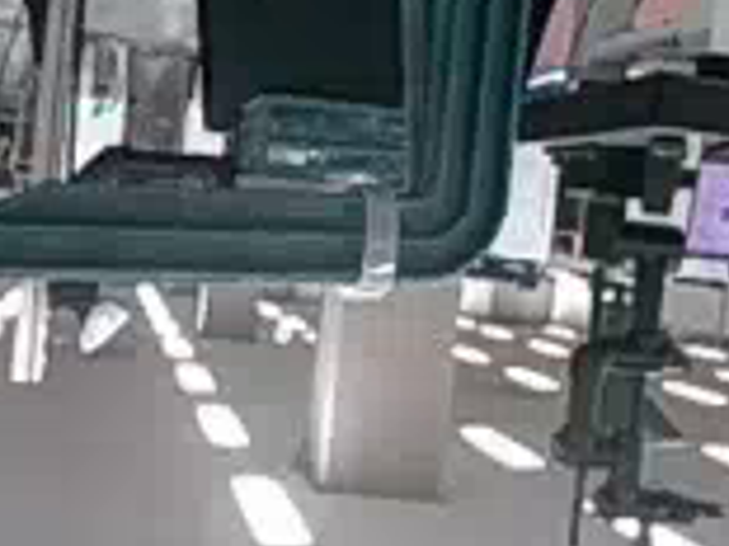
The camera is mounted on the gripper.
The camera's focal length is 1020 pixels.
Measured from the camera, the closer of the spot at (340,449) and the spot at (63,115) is the spot at (63,115).
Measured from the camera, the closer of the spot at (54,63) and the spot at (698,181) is the spot at (698,181).
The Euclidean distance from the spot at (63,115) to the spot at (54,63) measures 0.14 metres.
